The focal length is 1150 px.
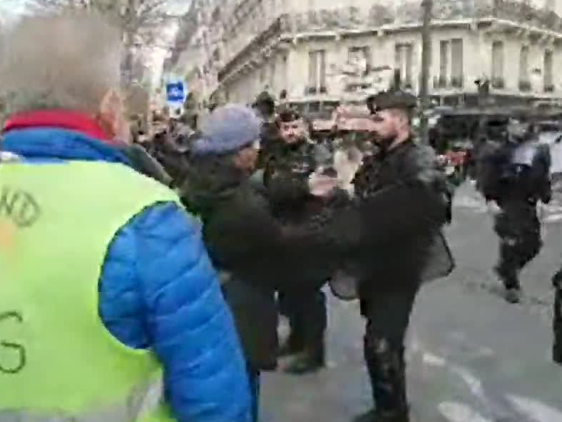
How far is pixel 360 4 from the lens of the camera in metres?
58.8

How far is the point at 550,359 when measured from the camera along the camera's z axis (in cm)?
782

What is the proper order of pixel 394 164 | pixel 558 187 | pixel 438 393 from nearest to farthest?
pixel 394 164 → pixel 438 393 → pixel 558 187

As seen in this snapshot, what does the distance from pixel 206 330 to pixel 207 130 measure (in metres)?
2.17

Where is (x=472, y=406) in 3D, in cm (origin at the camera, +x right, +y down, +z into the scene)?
(108, 110, 651)

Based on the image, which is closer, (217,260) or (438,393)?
(217,260)

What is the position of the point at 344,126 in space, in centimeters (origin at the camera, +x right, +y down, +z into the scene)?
(29, -38, 523)

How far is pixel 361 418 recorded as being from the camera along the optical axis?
596cm

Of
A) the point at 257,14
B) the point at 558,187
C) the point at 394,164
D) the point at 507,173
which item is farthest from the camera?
the point at 257,14

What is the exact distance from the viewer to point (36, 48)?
7.17 ft

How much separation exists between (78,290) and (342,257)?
2.92 metres

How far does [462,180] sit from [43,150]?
3317cm

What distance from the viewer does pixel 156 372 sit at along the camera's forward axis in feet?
7.11

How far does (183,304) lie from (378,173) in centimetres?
305

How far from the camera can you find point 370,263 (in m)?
5.14

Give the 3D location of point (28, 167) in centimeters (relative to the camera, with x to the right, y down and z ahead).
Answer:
(-48, -8, 215)

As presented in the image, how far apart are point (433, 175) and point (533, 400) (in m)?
2.18

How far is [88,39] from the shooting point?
2193mm

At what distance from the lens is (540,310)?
32.9 feet

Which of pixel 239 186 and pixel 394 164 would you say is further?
pixel 394 164

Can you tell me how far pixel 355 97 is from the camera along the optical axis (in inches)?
2243

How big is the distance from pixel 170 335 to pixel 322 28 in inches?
2353

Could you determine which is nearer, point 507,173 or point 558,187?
point 507,173
